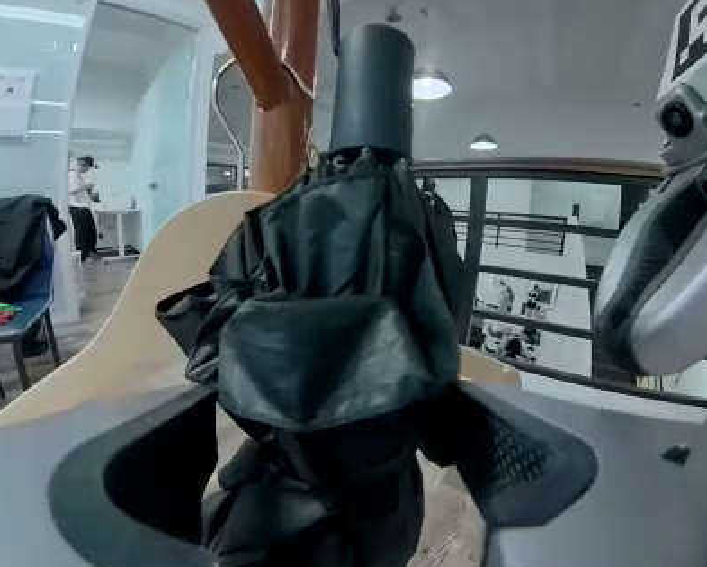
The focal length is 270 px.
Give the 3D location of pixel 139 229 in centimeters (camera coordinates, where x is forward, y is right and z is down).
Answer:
(333.3, -319.6, -74.9)

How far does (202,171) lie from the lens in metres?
1.955

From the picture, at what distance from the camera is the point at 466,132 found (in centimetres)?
489.9

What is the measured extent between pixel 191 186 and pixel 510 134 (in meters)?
5.625

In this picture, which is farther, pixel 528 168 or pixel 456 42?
pixel 456 42

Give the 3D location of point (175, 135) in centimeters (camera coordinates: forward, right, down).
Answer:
(191.8, -158.6, -129.0)

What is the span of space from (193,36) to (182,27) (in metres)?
0.132

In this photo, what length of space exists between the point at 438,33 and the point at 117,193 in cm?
535.2

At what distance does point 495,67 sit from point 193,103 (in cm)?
428.3

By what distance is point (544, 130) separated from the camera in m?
4.090

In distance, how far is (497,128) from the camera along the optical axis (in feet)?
14.828

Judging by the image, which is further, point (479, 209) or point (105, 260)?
point (105, 260)

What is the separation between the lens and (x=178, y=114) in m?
1.838

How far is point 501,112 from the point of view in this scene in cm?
411.1

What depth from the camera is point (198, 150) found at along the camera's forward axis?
6.169ft

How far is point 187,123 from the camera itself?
69.18 inches
